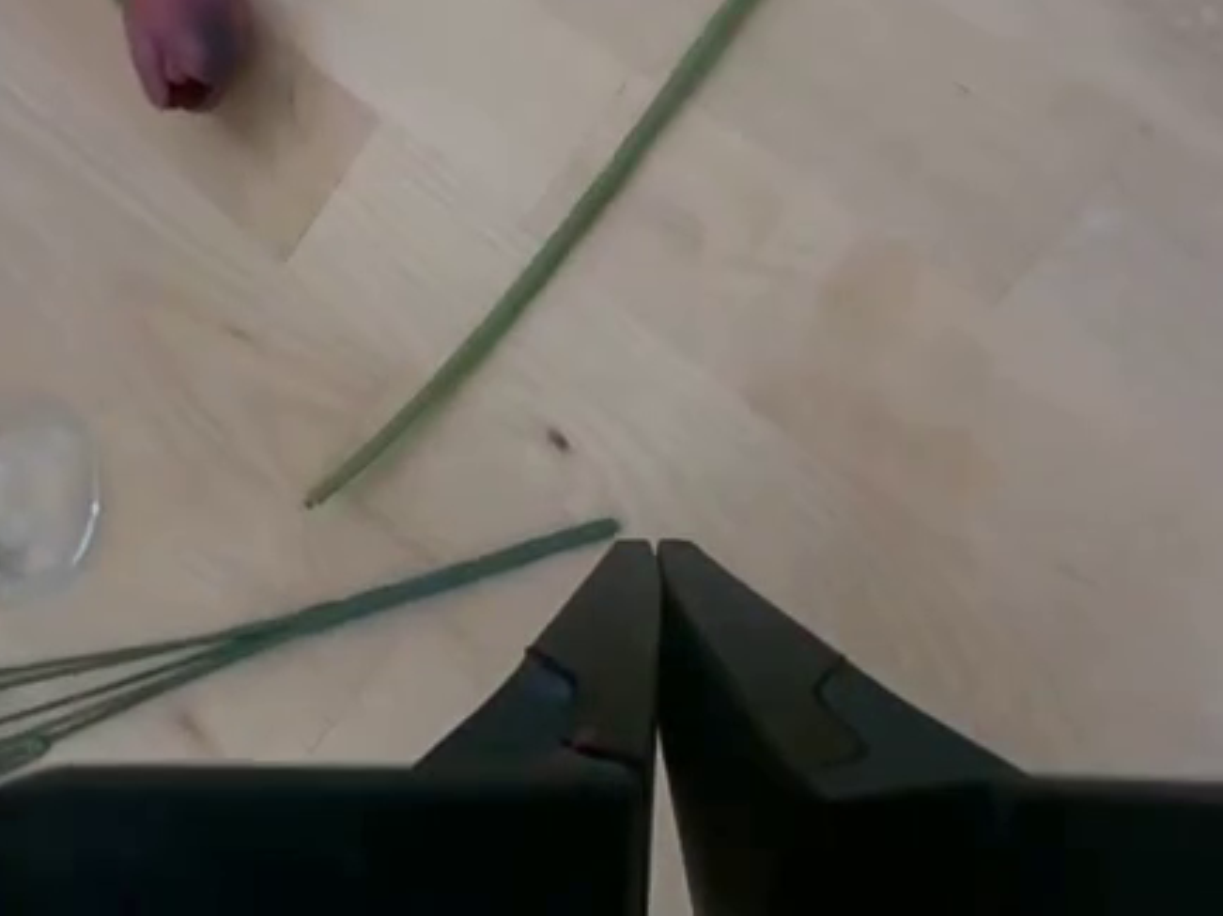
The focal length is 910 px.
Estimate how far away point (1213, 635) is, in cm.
17.4
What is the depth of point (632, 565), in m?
0.097
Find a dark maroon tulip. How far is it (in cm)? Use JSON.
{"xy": [190, 26], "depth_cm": 22.7}
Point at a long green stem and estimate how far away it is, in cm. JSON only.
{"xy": [421, 407], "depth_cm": 22.9}
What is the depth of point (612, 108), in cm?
21.9
